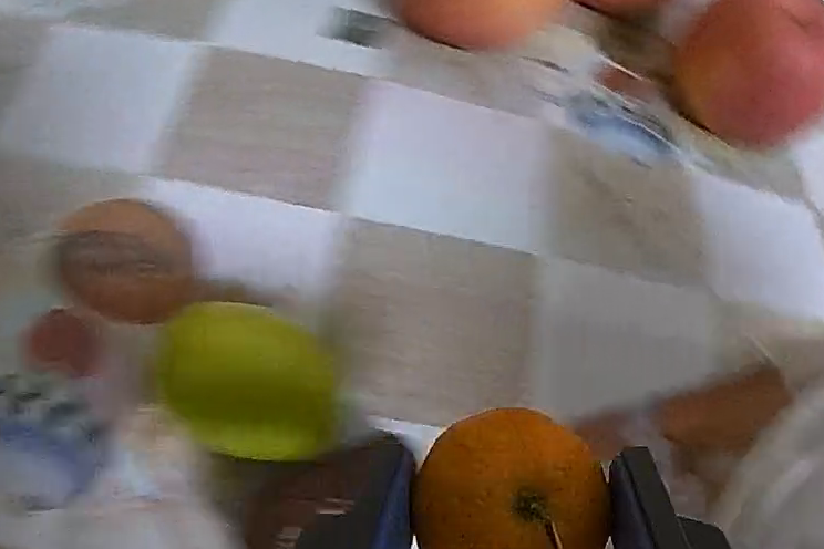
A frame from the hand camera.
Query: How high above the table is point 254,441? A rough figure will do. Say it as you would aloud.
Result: twenty-three millimetres
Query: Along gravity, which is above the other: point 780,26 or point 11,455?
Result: point 780,26
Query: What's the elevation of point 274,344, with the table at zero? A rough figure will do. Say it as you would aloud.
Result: thirty-one millimetres
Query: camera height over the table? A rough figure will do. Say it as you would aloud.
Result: one hundred eighty-seven millimetres
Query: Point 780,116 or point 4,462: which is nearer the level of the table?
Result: point 4,462
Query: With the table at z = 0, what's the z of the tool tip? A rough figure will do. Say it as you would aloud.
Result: sixty millimetres
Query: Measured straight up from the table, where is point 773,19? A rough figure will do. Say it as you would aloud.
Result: fifty millimetres
